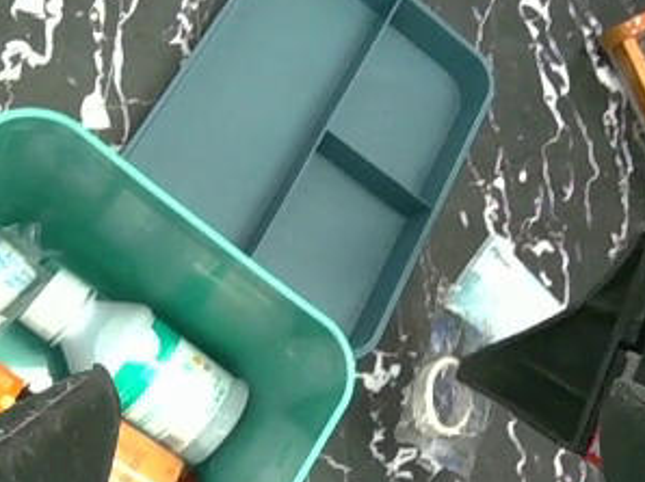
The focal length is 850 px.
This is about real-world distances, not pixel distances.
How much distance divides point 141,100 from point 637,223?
0.347 m

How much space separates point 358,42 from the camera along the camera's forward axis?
50.8 centimetres

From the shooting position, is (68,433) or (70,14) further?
(70,14)

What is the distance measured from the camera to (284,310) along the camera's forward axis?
320mm

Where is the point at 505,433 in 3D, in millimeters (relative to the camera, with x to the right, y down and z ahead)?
(108, 113, 490)

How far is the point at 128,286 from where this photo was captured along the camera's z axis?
37.5 centimetres

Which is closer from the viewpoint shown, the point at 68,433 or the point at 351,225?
the point at 68,433

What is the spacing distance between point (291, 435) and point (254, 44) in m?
0.237

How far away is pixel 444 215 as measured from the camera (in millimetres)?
508

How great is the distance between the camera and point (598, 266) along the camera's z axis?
0.555m

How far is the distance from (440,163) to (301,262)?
108 millimetres

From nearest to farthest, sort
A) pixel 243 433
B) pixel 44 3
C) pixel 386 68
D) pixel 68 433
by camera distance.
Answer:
pixel 68 433 → pixel 243 433 → pixel 44 3 → pixel 386 68

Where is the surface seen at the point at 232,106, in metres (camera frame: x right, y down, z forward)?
(-0.047, -0.071, 0.460)

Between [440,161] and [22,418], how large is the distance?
404 mm

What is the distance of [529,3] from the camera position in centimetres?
58.4

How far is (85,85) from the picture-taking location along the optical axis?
427 millimetres

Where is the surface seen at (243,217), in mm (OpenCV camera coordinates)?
(-41, -12, 447)

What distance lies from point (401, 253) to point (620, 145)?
0.720ft

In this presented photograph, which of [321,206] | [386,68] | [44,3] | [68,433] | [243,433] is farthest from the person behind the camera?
[386,68]

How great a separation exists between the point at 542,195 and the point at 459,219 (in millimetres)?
71

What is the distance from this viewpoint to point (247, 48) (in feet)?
1.546

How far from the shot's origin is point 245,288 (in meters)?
0.321

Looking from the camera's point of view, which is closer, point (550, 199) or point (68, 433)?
point (68, 433)
